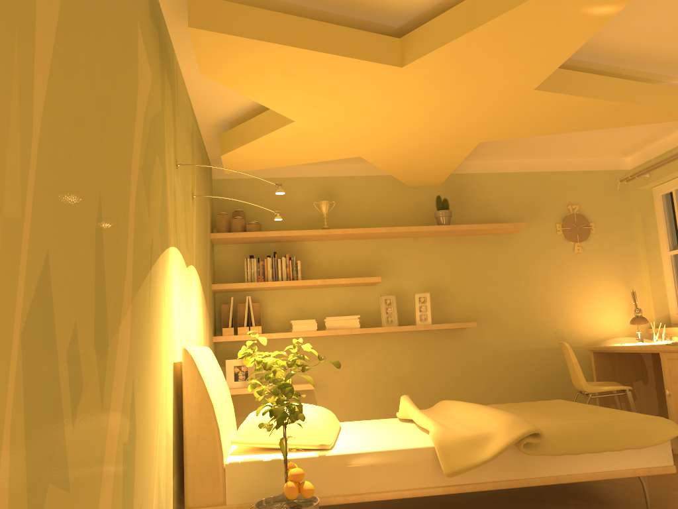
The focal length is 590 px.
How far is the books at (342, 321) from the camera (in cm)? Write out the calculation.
Opposite edges: (324, 320), (359, 320)
True size ≈ 28.5 cm
Size in the image = 359 - 324 = 35 px
Depth = focal length × true size / size in the image = 590 × 28.5 / 35 = 480.4 cm
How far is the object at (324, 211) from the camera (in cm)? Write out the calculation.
Opposite edges: (324, 200), (324, 229)
True size ≈ 23.8 cm
Size in the image = 229 - 200 = 29 px
Depth = focal length × true size / size in the image = 590 × 23.8 / 29 = 484.2 cm
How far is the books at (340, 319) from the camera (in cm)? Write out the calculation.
Opposite edges: (325, 319), (359, 317)
True size ≈ 28.0 cm
Size in the image = √((359 - 325)² + (319 - 317)²) = 34 px
Depth = focal length × true size / size in the image = 590 × 28.0 / 34 = 485.9 cm
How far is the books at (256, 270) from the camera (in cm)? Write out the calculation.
Opposite edges: (256, 258), (256, 281)
True size ≈ 18.6 cm
Size in the image = 281 - 258 = 23 px
Depth = focal length × true size / size in the image = 590 × 18.6 / 23 = 477.1 cm
